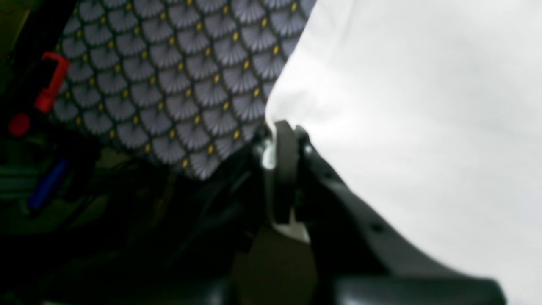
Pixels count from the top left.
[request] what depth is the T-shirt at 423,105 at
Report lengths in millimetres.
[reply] 173 mm.
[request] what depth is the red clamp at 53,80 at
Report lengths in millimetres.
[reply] 221 mm.
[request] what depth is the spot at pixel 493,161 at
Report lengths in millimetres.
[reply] 164 mm.
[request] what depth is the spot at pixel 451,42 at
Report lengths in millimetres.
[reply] 174 mm.
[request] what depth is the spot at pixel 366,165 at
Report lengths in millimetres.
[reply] 174 mm.
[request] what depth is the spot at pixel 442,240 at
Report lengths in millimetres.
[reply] 160 mm.
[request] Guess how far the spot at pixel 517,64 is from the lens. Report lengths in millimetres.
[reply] 165 mm.
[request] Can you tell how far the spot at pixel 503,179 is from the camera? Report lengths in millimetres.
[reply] 161 mm.
